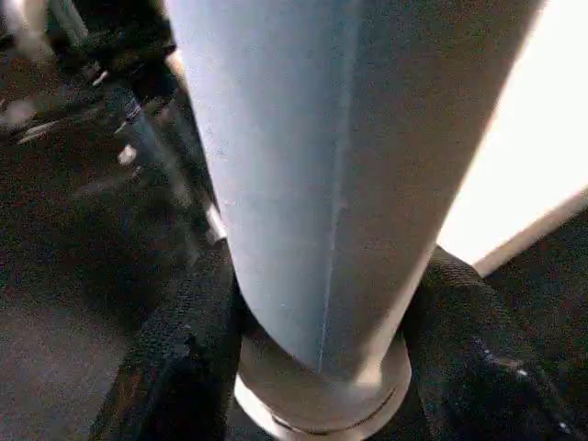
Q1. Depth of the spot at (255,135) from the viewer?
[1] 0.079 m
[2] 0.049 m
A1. [2]

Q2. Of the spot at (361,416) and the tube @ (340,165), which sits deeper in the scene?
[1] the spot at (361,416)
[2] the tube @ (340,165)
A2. [1]

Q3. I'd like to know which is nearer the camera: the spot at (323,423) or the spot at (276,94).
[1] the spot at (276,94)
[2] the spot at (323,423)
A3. [1]

